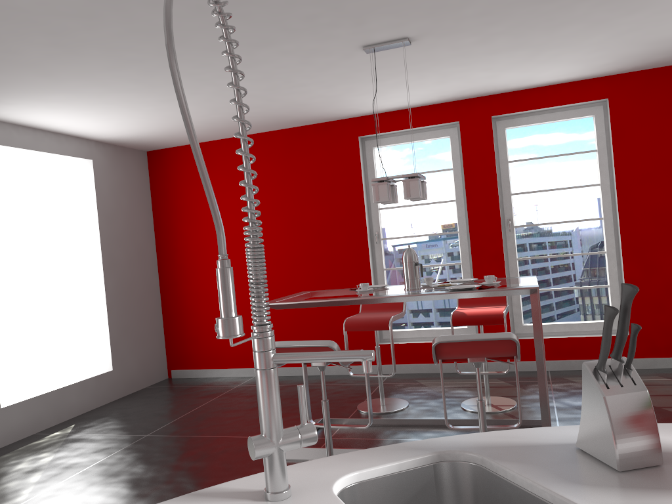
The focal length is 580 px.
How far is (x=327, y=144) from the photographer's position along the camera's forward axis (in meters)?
5.96

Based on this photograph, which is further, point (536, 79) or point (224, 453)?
point (536, 79)

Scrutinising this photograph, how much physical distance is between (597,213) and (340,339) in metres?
2.74

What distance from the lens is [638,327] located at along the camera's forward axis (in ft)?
3.39

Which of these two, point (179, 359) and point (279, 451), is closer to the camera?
point (279, 451)

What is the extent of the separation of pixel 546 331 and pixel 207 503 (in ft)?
16.2

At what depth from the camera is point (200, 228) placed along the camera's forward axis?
6.45m

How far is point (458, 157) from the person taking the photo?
18.6 feet

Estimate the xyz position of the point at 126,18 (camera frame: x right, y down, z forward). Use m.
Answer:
(-1.09, -1.21, 3.03)

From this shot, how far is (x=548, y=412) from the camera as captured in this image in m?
3.19

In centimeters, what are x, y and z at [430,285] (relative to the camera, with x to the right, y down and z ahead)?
(61, 22, 373)

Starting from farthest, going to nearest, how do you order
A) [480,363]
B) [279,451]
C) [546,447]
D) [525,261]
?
[525,261] > [480,363] > [546,447] > [279,451]

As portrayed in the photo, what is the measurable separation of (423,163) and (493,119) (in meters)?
0.77

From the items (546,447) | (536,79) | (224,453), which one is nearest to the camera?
(546,447)

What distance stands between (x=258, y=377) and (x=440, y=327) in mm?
4935

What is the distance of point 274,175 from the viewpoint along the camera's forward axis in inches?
242

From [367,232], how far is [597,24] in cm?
281

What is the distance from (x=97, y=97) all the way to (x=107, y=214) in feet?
5.96

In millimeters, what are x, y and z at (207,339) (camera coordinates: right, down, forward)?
(-1436, 975, 6479)

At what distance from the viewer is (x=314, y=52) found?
151 inches

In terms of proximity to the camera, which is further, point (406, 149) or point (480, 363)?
point (406, 149)

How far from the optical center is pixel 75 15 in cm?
293

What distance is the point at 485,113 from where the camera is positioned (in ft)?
17.9
